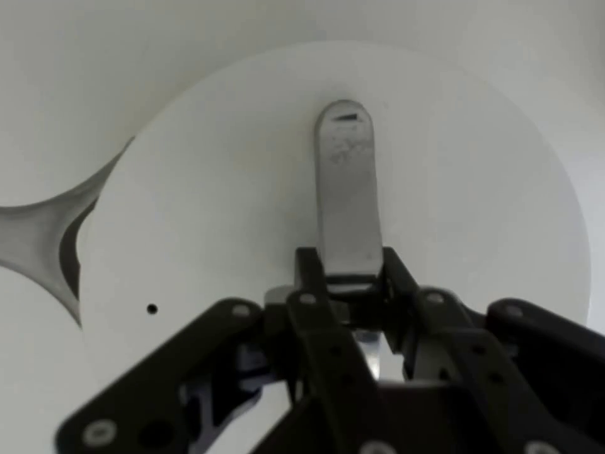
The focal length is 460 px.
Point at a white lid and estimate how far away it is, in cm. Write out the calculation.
Location: (205, 190)
Endpoints: (85, 231), (563, 167)
Size in pixels = √((563 - 85)² + (231 - 167)²) = 482 px
Actual size ≈ 18.2 cm
Depth = focal length · actual size / size in pixels = 460 · 18.2 / 482 = 17.4 cm
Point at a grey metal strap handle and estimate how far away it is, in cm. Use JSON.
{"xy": [347, 183], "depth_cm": 15.8}
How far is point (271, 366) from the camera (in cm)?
12.2
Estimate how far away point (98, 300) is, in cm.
18.2
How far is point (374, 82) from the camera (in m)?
0.17
